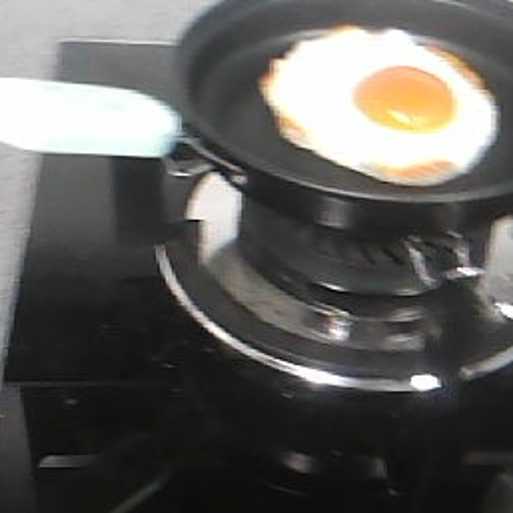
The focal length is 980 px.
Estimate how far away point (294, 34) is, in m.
0.417
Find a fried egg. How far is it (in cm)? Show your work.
Pixel: (396, 110)
Endpoints: (282, 58), (486, 151)
Size in pixels = √((486 − 282)² + (151 − 58)²) = 224 px
Actual size ≈ 9.2 cm
Depth = focal length × actual size ÷ size in pixels = 980 × 9.2 ÷ 224 = 40.2 cm
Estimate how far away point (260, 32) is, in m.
0.410
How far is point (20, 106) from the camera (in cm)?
28.7
